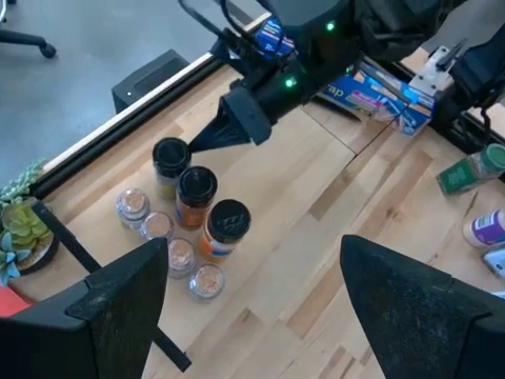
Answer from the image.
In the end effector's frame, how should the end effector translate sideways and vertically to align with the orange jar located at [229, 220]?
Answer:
Left by 2mm; down by 94mm.
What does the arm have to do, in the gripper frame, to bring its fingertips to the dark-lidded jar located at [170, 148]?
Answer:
Left by 68mm; down by 31mm; forward by 287mm.
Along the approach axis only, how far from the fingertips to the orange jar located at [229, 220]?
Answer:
Approximately 229mm.
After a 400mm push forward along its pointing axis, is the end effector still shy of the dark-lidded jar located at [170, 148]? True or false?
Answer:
False.
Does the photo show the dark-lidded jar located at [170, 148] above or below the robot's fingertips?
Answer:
Above.
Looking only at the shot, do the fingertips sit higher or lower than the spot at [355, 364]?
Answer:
Higher.
